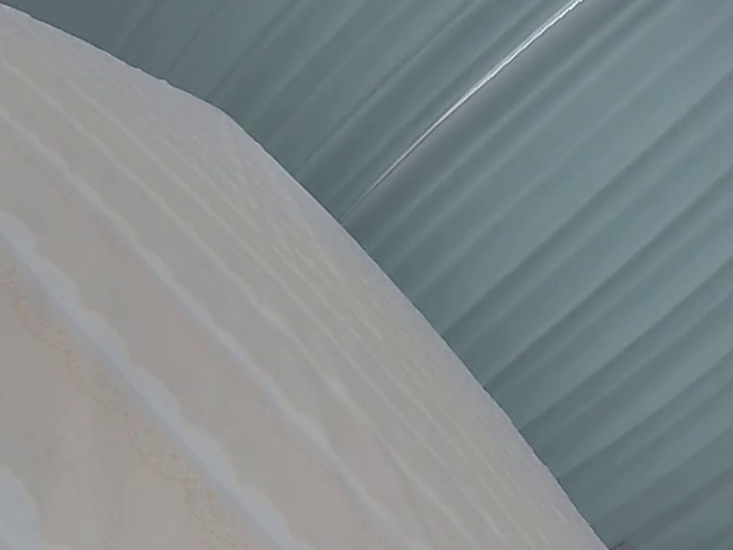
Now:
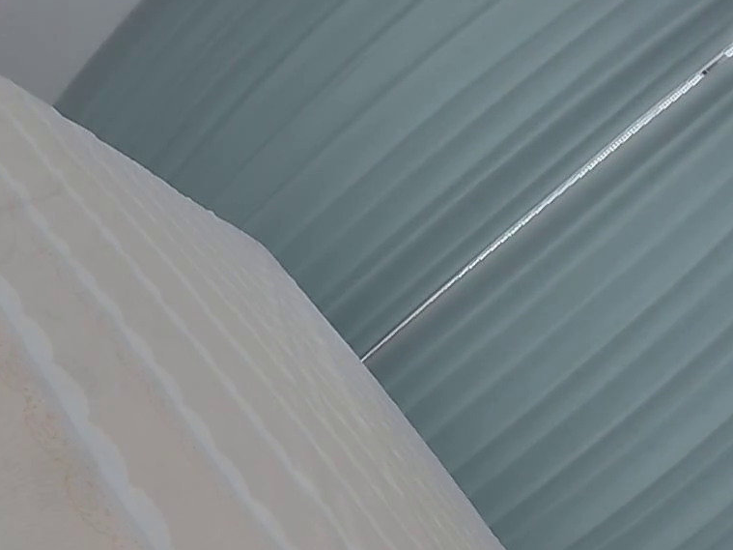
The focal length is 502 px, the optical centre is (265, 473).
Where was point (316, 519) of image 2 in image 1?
[287, 349]
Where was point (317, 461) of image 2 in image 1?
[287, 300]
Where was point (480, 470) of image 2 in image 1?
[469, 327]
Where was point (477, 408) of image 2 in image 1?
[462, 263]
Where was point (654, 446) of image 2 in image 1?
[645, 297]
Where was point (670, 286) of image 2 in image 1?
[658, 134]
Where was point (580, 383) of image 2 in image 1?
[568, 234]
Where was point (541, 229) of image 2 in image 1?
[519, 76]
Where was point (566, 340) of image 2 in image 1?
[551, 190]
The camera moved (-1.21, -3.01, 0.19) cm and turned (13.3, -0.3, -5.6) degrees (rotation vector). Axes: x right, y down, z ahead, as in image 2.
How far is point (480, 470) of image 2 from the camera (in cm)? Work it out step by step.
In image 1: (469, 327)
Lens distortion: too large to triangulate
Depth ≈ 134.4 cm
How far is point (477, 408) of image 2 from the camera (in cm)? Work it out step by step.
In image 1: (462, 263)
Lens distortion: too large to triangulate
Depth ≈ 132.2 cm
